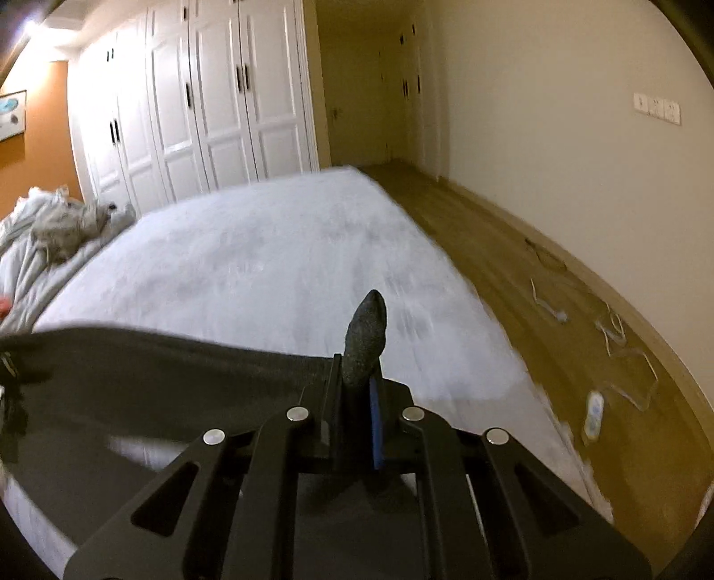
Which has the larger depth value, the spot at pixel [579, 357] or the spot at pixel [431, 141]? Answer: The spot at pixel [431, 141].
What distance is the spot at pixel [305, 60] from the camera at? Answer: About 139 cm.
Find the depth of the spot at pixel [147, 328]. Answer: About 37 cm.
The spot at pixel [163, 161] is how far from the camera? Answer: About 158 cm.
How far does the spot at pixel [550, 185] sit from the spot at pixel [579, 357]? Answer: About 104 cm.
